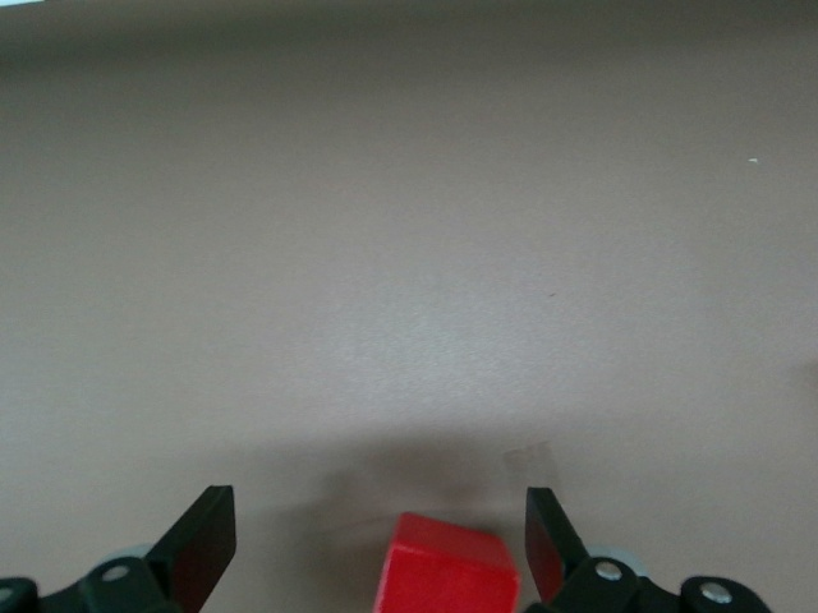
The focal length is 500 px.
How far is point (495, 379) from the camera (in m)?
0.236
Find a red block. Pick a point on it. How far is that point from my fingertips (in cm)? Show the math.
Where the fingertips would meet: pixel (381, 499), depth ≈ 16.4 cm
Red block: pixel (444, 567), depth ≈ 17.8 cm
Ahead = object depth − fingertip depth = 17.8 − 16.4 = 1.4 cm
Right of the fingertips ≈ 2.2 cm
Down from the fingertips ≈ 3.0 cm
Distance = √(ahead² + right² + down²) = √(1.4² + 2.2² + 3.0²) = 4.0 cm
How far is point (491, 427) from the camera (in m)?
0.232
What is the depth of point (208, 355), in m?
0.240
